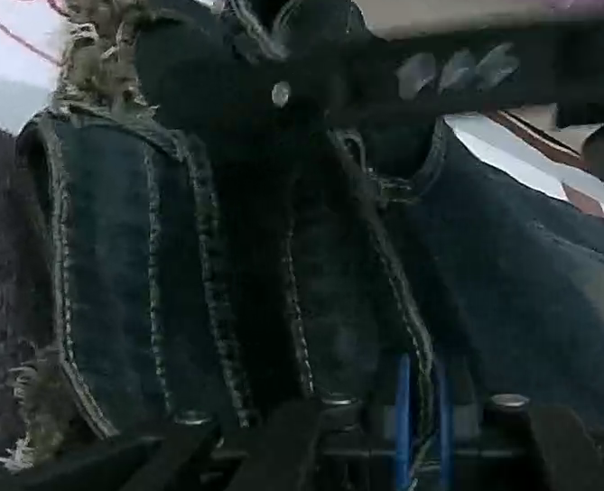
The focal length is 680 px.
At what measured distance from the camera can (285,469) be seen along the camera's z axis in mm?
83

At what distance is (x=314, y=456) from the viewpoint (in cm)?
8.9

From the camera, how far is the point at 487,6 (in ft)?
1.378

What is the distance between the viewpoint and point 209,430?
0.097m

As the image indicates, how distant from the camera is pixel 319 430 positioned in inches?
3.79
